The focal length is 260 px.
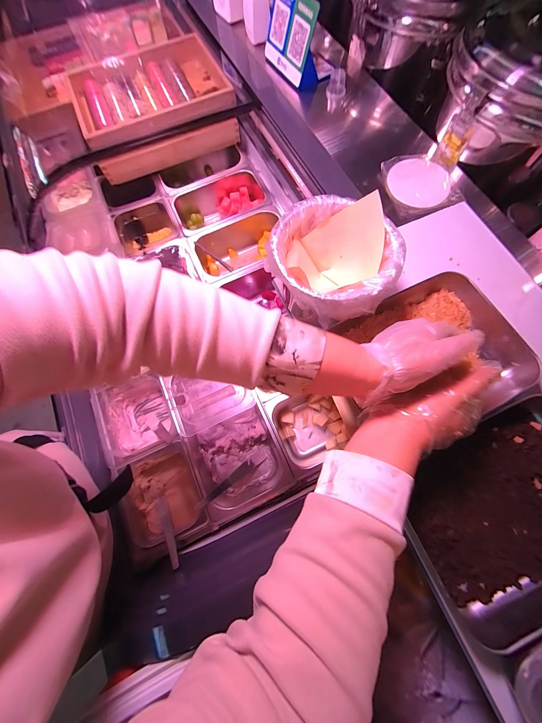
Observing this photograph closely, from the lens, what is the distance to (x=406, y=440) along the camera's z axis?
0.243 meters

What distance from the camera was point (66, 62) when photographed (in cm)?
81.3

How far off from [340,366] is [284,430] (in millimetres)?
414

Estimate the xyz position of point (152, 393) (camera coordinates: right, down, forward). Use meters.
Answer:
(-0.300, 0.080, 0.647)

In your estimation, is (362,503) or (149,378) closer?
(362,503)

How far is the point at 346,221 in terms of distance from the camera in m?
0.365

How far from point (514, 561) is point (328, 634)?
0.933ft

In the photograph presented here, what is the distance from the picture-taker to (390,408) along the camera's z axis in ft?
0.878

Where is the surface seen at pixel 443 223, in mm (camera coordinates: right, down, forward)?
(322, -257, 478)

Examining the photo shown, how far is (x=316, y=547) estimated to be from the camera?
21.2cm

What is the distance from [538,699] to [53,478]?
0.498 metres

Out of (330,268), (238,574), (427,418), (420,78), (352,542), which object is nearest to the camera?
(352,542)

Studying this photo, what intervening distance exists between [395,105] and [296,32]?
12.57 inches

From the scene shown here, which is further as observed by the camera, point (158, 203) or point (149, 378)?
point (158, 203)

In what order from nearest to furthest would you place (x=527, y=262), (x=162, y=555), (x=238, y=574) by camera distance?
1. (x=238, y=574)
2. (x=162, y=555)
3. (x=527, y=262)

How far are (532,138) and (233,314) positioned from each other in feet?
2.281

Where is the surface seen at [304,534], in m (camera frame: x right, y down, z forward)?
(0.030, 0.154, 0.228)

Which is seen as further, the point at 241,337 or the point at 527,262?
the point at 527,262

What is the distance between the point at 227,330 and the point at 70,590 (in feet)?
0.854

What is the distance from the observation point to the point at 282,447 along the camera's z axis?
516 mm

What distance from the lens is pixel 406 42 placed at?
2.039 feet

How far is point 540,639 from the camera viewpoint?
0.255m

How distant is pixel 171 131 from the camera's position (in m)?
0.593
